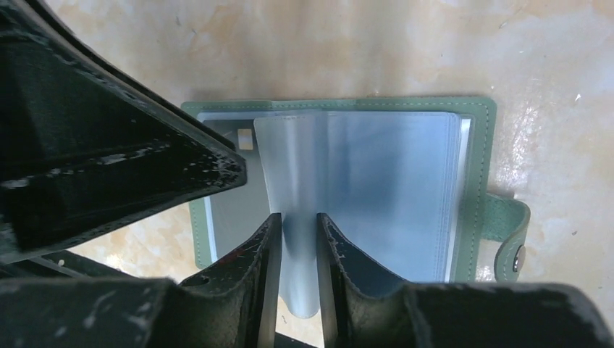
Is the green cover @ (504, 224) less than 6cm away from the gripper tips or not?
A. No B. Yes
A. No
